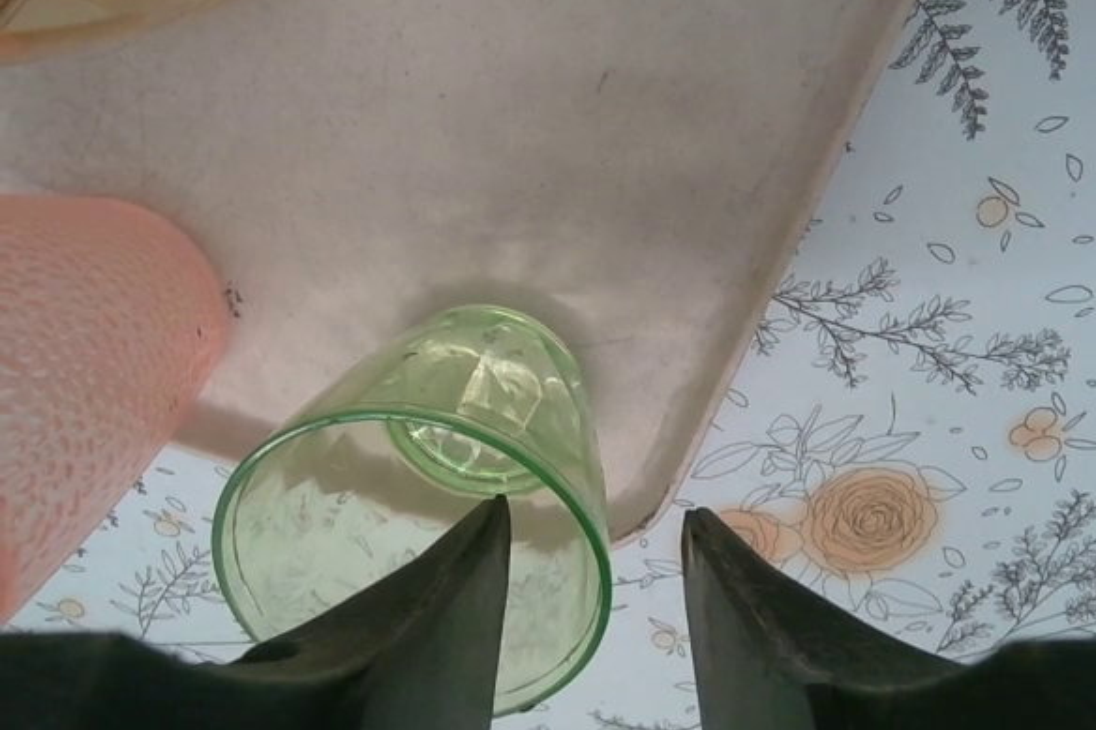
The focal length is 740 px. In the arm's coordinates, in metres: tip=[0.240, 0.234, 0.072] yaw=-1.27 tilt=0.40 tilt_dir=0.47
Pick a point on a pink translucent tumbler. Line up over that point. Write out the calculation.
Pink translucent tumbler: at (115, 318)
Spot straight below the gripper: (614, 399)
Gap right in the image: about -0.094 m
Gap up in the image: about 0.039 m
Image right, in the arm's axes = (cos(yaw), sin(yaw)) = (cos(-1.27), sin(-1.27)) = (0.296, -0.955)
Image up, in the arm's axes = (-sin(yaw), cos(yaw)) = (0.955, 0.296)
Move = gap right * image right + gap up * image up = -0.094 * (0.296, -0.955) + 0.039 * (0.955, 0.296) = (0.009, 0.101) m
Goal = tip + move = (0.240, 0.234) + (0.009, 0.101) = (0.249, 0.335) m
Length of the move = sqrt(0.009^2 + 0.101^2) = 0.101 m
Already lined up (within 0.02 m)? 0.101 >= 0.02, so no
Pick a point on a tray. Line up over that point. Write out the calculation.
Tray: at (603, 156)
Spot straight below the gripper: (614, 399)
Gap right in the image: about -0.004 m
Gap up in the image: about 0.063 m
Image right, in the arm's axes = (cos(yaw), sin(yaw)) = (cos(-1.27), sin(-1.27)) = (0.296, -0.955)
Image up, in the arm's axes = (-sin(yaw), cos(yaw)) = (0.955, 0.296)
Move = gap right * image right + gap up * image up = -0.004 * (0.296, -0.955) + 0.063 * (0.955, 0.296) = (0.059, 0.022) m
Goal = tip + move = (0.240, 0.234) + (0.059, 0.022) = (0.299, 0.256) m
Length of the move = sqrt(0.059^2 + 0.022^2) = 0.063 m
Already lined up (within 0.02 m)? 0.063 >= 0.02, so no
